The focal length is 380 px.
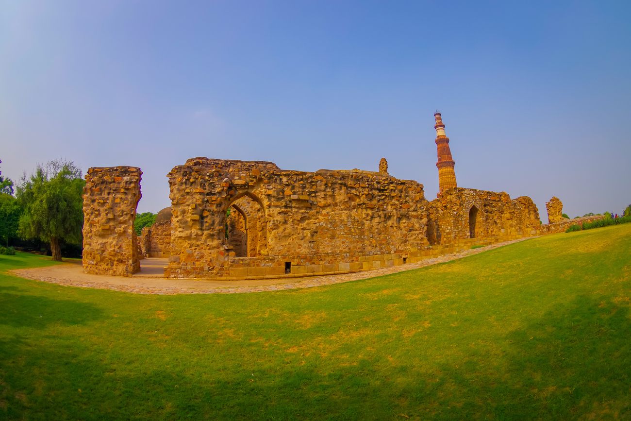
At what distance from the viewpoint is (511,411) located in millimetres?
4672

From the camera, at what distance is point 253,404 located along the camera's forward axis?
5531 millimetres

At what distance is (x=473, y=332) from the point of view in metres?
6.77

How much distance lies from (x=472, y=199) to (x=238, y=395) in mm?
20909

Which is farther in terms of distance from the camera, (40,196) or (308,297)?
(40,196)

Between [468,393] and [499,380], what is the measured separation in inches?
19.1

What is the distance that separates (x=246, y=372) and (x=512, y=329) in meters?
4.60

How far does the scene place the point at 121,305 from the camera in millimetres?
9742

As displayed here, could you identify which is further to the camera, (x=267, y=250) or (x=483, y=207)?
(x=483, y=207)

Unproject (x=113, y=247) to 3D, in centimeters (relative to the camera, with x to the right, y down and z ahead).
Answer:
(-881, 163, 1642)

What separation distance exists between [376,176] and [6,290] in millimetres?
15474

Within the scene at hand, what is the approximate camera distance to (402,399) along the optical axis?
540 centimetres

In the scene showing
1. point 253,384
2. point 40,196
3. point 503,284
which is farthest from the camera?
point 40,196

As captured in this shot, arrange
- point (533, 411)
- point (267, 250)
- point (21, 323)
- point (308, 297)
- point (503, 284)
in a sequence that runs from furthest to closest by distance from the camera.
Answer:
point (267, 250) → point (308, 297) → point (503, 284) → point (21, 323) → point (533, 411)

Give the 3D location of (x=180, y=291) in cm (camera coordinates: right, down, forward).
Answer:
(-444, 264, 1237)

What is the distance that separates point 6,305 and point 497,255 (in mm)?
12946

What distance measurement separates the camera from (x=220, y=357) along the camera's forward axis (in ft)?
22.9

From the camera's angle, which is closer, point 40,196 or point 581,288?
point 581,288

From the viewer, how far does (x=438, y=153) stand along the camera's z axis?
191 ft

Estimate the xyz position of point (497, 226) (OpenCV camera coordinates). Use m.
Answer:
(11.77, 1.03, 24.33)

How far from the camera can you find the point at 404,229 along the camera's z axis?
19656 mm

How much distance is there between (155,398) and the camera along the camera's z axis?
5.57m

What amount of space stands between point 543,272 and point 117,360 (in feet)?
29.1
